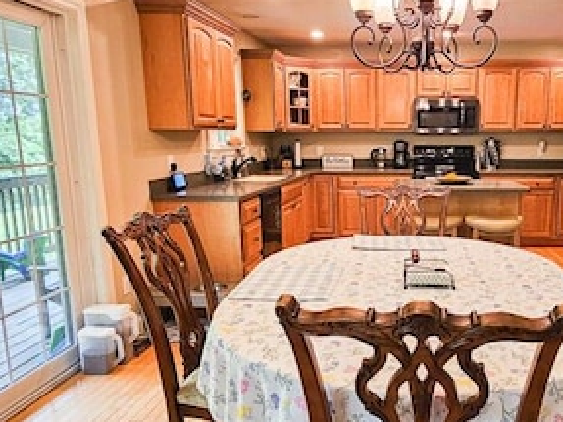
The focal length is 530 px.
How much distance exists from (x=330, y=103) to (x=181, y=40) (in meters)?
3.00

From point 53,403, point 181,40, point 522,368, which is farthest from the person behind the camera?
point 181,40

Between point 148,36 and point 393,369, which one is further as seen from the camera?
point 148,36

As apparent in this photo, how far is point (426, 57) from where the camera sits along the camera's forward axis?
2.25 metres

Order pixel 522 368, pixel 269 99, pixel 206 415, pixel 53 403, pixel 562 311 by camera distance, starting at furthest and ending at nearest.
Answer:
1. pixel 269 99
2. pixel 53 403
3. pixel 206 415
4. pixel 522 368
5. pixel 562 311

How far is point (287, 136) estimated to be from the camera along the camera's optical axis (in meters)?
7.00

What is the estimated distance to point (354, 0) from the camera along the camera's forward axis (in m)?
2.07

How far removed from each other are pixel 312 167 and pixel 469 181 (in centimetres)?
246

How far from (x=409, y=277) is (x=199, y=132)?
3173mm

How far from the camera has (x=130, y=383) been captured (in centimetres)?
299

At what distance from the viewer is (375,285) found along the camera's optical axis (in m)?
1.90

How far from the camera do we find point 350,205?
639 cm

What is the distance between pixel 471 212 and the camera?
14.7ft

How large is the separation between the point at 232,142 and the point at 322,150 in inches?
67.4

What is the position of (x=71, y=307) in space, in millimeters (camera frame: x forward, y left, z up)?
(3292, 1124, -556)

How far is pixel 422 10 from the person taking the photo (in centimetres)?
192

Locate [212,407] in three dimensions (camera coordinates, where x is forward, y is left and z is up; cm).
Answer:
(151, 17, -55)

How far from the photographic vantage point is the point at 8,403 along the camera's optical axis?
2758mm

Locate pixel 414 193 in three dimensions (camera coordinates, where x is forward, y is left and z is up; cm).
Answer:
(300, -80, 10)

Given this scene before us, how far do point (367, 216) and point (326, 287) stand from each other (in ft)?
14.5

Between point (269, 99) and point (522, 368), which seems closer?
point (522, 368)

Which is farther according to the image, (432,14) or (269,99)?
(269,99)

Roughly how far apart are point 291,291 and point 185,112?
228 cm
